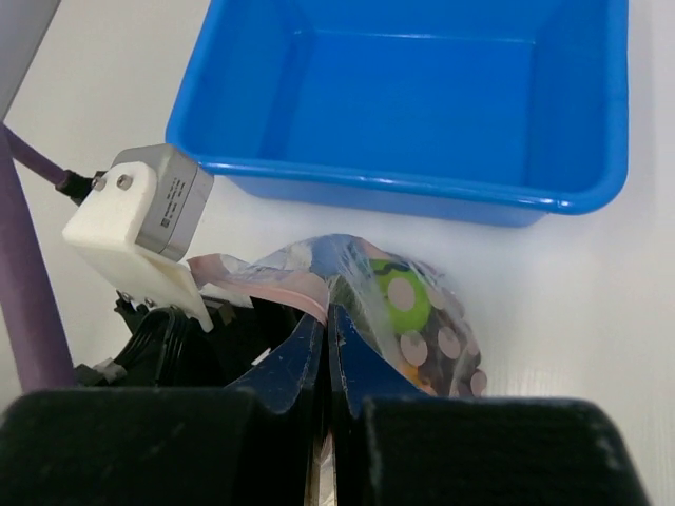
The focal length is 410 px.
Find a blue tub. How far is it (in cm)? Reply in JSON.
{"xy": [479, 111], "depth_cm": 48.3}
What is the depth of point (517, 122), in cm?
47.2
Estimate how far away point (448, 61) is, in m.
0.510
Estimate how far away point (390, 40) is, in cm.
53.2
